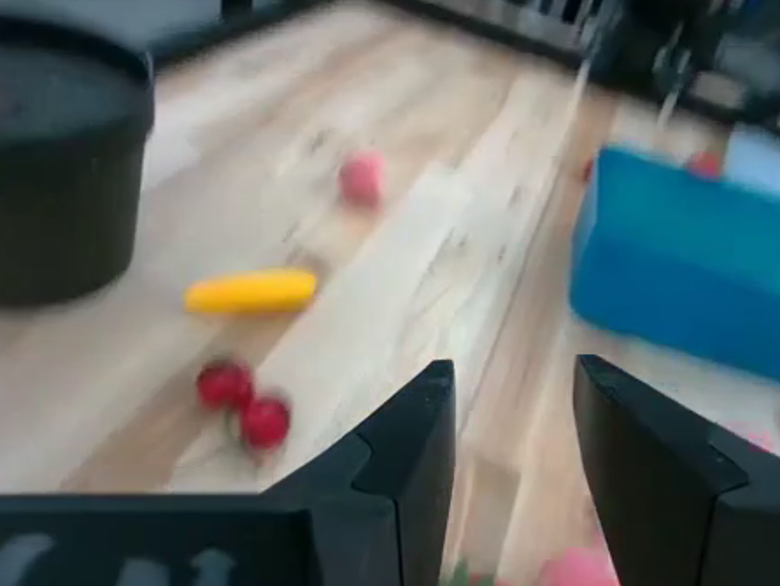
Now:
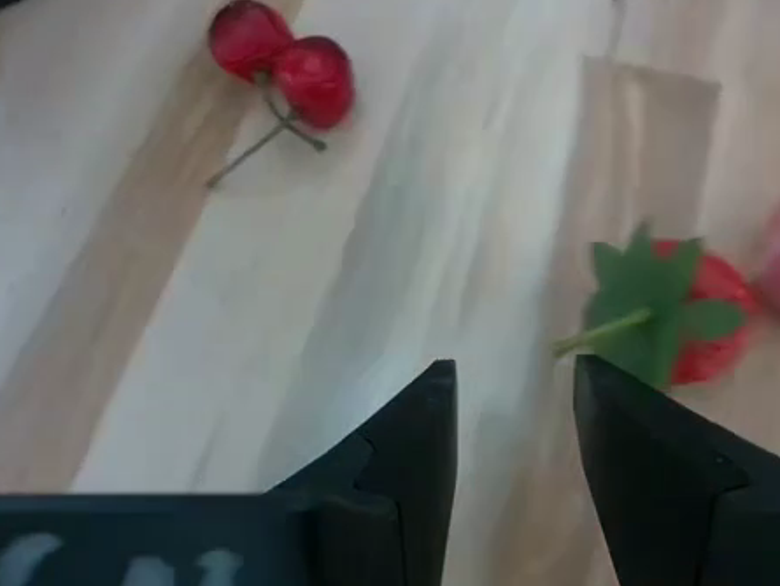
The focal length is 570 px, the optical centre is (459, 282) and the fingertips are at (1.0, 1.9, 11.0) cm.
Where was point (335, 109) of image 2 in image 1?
[275, 437]
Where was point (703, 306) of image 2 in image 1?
out of view
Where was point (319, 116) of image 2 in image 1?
[263, 440]
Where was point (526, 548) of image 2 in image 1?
out of view
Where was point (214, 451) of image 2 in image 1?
out of view
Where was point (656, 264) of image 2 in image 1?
[469, 585]
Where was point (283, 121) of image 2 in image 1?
[233, 441]
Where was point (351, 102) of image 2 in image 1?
[286, 438]
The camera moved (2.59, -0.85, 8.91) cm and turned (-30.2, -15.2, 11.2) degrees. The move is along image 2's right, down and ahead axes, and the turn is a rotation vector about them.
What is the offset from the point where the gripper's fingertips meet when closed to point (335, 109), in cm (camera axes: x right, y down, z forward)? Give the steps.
In image 1: (275, 437)
Lens distortion: small
Corrected for the turn = (275, 437) rotated by (30.2, 15.2, -11.2) degrees = (438, 146)
Parallax in x = 438 − 335 = 103 px
Pixels from centre = 438 − 459 = -21 px
Depth = (focal length × move right − pixels from centre × move ahead) / parallax = (570 × 2.59 − (-21) × 8.91) / 103 = (1476.3 − (-187.11)) / 103 = 1663.41 / 103 = 16.1 cm
Right of the camera = (x − centre x) × depth / focal length = (335 − 459) × 16.1 / 570 = -3.5 cm
Down from the camera = (y − centre y) × depth / focal length = (109 − 282) × 16.1 / 570 = -4.9 cm
Offset = (right, down, depth) − fingertips = (-3.5, -4.9, 16.1) − (1.0, 1.9, 11.0) = (-4.5, -6.8, 5.1) cm
Between the fingers? no
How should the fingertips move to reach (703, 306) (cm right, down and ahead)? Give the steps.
In image 1: out of view, so can't triangulate
Estimated depth ≈ 11.9 cm
Right of the camera = (x − centre x) × depth / focal length = (703 − 459) × 11.9 / 570 = 5.1 cm
Down from the camera = (y − centre y) × depth / focal length = (306 − 282) × 11.9 / 570 = 0.5 cm
Offset = (right, down, depth) − fingertips = (5.1, 0.5, 11.9) − (1.0, 1.9, 11.0) = (4.1, -1.4, 0.9) cm
Between the fingers? maybe
